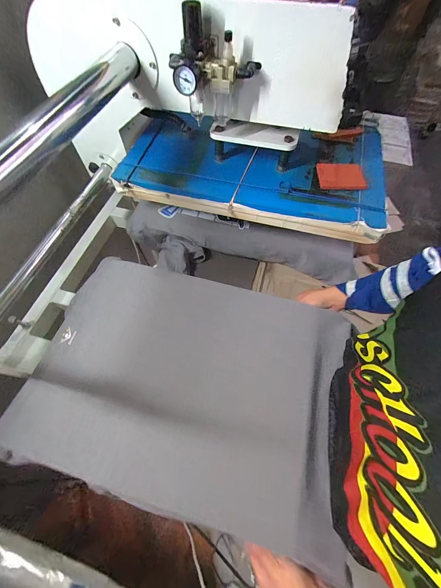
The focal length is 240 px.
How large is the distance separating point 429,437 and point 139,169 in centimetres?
65.1

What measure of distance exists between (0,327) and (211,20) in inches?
29.15

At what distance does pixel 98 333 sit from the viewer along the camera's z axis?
495 mm

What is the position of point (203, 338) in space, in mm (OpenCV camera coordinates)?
(-38, 90, 489)

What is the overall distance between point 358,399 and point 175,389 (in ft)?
0.982

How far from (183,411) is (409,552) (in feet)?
1.058

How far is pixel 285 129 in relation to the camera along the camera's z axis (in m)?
0.484

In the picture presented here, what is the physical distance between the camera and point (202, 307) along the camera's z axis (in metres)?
0.508

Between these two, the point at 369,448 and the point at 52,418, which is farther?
the point at 52,418

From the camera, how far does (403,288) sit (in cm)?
43.1

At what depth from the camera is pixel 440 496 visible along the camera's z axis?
176 millimetres

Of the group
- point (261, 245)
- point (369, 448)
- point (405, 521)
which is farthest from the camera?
point (261, 245)

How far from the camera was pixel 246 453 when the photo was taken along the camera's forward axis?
40.7cm

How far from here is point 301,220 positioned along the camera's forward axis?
50.9 centimetres

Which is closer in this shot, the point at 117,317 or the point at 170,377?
the point at 170,377

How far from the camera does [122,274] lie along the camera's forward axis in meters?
0.555

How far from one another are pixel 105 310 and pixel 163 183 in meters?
0.316

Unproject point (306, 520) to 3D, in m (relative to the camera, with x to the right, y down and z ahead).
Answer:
(0.125, 0.336, 0.363)

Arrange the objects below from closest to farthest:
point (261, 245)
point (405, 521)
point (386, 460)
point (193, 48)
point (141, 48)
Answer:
1. point (405, 521)
2. point (386, 460)
3. point (193, 48)
4. point (141, 48)
5. point (261, 245)

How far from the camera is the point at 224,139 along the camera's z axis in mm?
509

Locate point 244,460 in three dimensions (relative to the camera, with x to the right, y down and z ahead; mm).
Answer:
(38, 274, 401)

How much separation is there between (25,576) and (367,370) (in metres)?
0.672

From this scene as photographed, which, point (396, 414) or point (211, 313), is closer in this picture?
point (396, 414)
